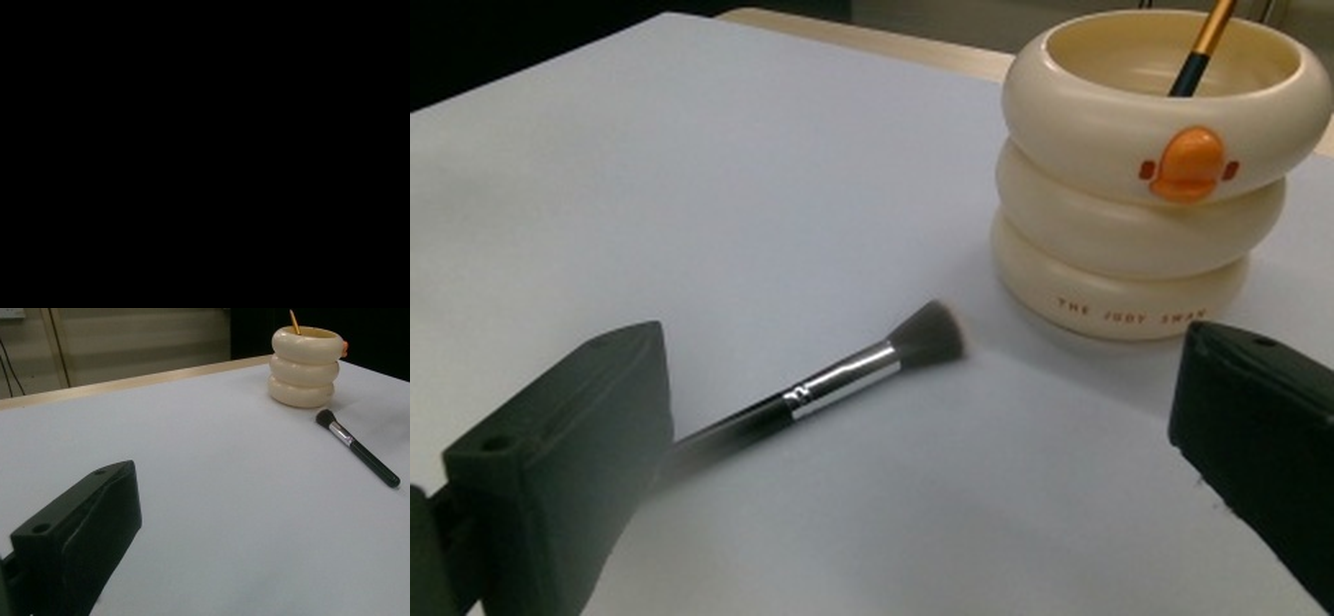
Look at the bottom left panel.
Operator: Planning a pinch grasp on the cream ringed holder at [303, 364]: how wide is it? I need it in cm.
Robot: 9.3
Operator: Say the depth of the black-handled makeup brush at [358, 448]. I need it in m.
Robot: 0.333
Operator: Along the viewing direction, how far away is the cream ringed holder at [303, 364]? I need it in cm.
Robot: 40.0
